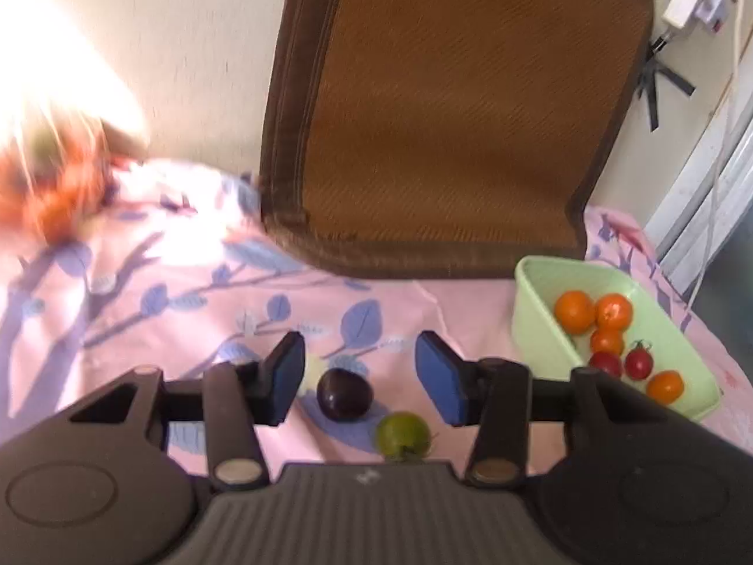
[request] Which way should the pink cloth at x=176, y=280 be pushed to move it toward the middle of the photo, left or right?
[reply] right
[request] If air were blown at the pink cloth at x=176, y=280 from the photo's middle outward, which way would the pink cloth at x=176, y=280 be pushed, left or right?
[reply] left
